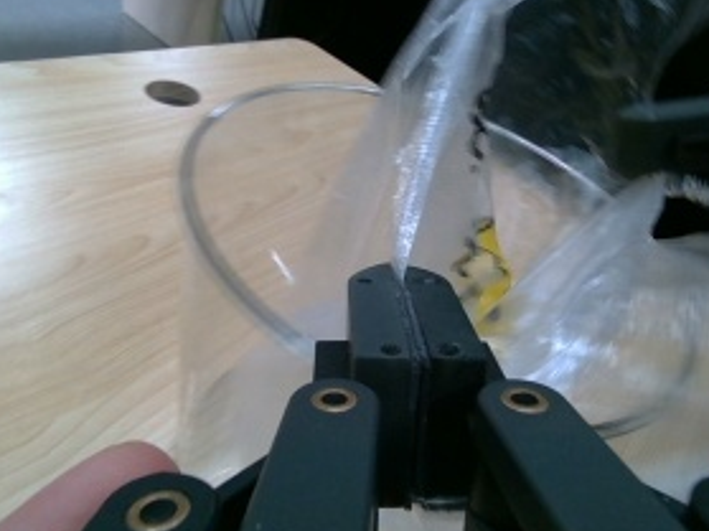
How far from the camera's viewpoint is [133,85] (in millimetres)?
498

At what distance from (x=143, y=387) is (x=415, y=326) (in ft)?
0.736

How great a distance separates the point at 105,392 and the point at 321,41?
4.742 ft

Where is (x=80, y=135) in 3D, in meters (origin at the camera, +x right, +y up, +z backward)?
(-0.208, 0.098, -0.416)

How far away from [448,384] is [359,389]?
0.047ft

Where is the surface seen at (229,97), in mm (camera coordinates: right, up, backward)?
(-120, 161, -532)

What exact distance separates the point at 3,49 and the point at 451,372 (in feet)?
6.962

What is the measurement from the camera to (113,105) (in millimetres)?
462

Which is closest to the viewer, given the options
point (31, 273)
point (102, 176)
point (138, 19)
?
point (31, 273)

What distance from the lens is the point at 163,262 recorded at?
34.3 centimetres

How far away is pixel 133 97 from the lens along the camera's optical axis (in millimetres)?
481

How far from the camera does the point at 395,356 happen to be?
3.16 inches

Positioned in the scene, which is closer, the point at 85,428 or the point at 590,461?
the point at 590,461

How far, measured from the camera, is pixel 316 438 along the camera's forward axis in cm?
6.4

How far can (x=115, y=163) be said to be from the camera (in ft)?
1.326

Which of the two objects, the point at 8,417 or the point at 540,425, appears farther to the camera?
the point at 8,417

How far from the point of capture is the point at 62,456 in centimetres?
23.8

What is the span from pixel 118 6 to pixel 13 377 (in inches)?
93.39

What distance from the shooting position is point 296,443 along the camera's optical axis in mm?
63

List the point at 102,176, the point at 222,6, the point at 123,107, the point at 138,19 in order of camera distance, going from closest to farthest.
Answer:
the point at 102,176
the point at 123,107
the point at 222,6
the point at 138,19

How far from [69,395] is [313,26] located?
57.65 inches

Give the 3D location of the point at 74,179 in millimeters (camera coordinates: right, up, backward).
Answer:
(-193, 60, -378)

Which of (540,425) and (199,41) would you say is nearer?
(540,425)
